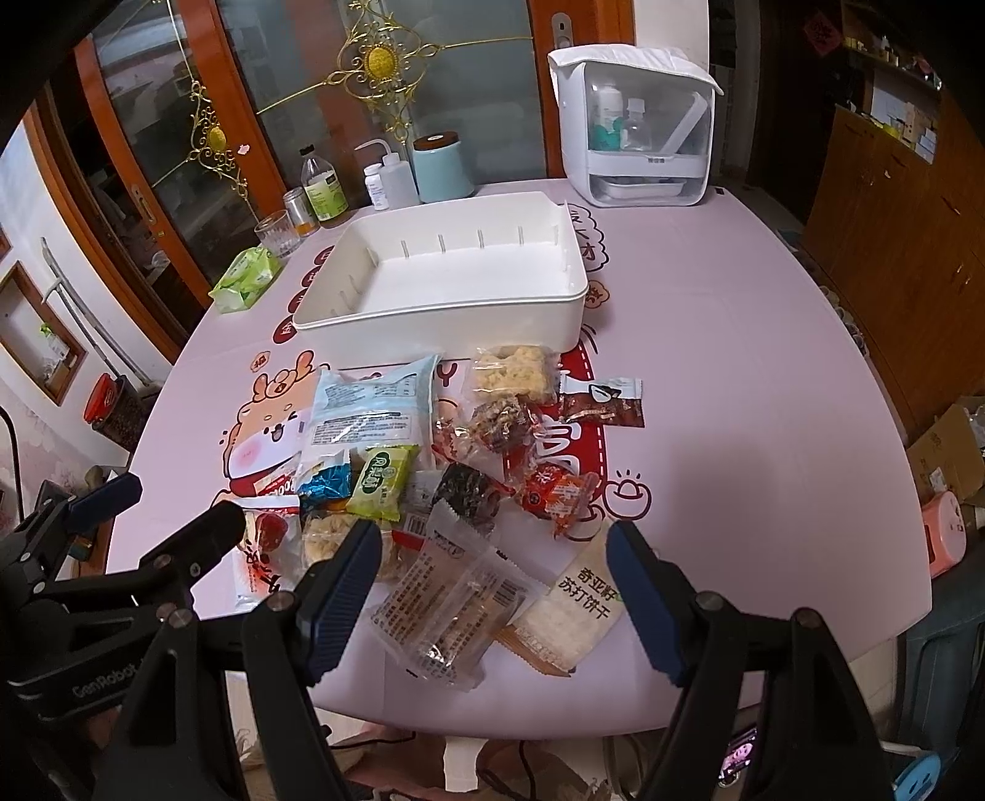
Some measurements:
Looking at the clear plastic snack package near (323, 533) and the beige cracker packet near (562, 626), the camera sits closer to the beige cracker packet.
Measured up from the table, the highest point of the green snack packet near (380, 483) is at 45 mm.
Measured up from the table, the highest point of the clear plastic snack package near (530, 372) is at 29 mm.
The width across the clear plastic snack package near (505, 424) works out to 56 mm.
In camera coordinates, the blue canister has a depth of 575 mm.
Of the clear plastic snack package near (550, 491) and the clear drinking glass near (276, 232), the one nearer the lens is the clear plastic snack package.
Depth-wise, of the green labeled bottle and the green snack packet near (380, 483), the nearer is the green snack packet.
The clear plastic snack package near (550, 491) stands 34 mm high.
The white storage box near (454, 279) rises 85 mm from the table.
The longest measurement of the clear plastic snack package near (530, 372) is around 82 mm.
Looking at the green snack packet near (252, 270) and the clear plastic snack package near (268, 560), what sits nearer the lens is the clear plastic snack package.
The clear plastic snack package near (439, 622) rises 46 mm from the table.
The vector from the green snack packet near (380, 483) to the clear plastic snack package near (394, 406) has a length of 80 mm.
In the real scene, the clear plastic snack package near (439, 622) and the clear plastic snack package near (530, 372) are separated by 227 mm, point to point.
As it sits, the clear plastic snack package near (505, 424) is 31 mm tall.
